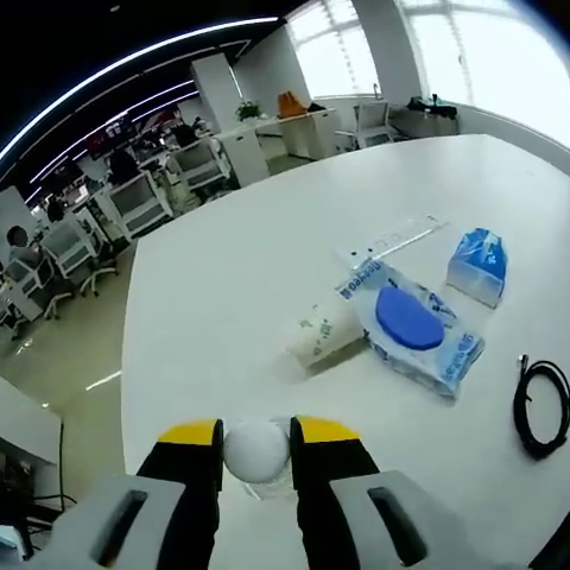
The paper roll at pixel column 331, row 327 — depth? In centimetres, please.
28.0
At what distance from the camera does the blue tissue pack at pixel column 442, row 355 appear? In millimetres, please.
248
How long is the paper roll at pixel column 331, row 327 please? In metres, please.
0.089
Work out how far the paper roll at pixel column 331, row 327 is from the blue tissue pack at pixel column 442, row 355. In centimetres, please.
15.0
